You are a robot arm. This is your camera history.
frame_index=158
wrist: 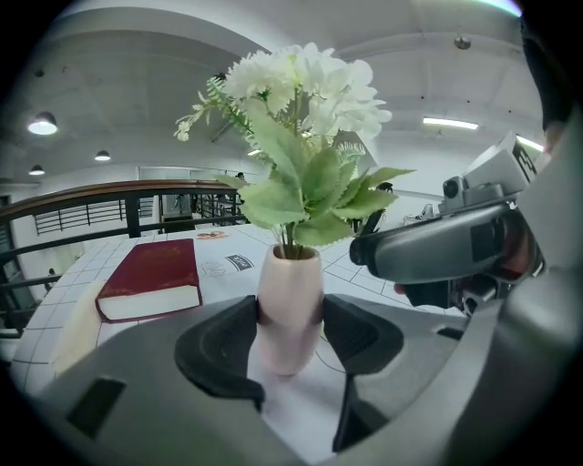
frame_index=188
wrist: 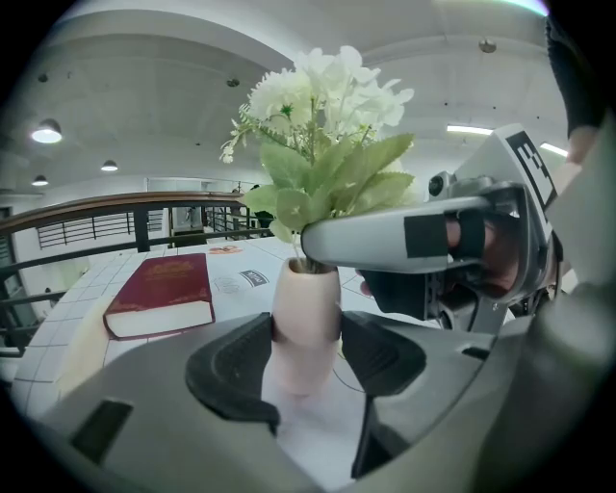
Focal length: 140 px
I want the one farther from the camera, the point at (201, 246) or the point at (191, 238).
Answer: point at (191, 238)
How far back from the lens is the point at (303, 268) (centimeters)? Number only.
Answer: 9.1
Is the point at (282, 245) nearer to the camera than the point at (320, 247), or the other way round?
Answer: point at (320, 247)
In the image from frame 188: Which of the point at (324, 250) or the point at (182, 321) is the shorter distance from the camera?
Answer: point at (324, 250)
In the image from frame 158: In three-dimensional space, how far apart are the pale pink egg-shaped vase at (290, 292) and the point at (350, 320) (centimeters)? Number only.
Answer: 3.7
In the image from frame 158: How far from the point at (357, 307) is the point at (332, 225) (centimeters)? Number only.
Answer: 4.6
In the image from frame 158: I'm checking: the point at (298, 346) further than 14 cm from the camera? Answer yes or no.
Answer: No
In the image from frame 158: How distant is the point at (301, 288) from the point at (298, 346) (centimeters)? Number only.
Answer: 5.1
